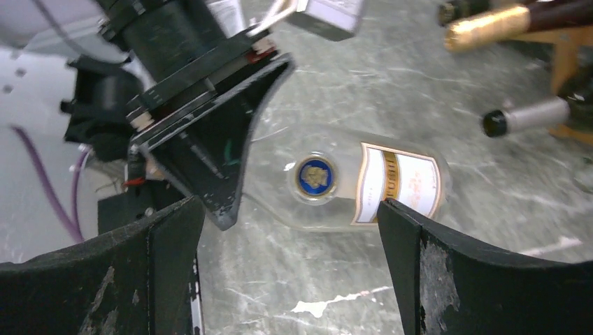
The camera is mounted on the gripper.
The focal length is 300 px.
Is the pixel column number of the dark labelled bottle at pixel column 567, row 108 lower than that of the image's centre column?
No.
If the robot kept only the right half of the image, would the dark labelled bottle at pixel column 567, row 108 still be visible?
Yes.
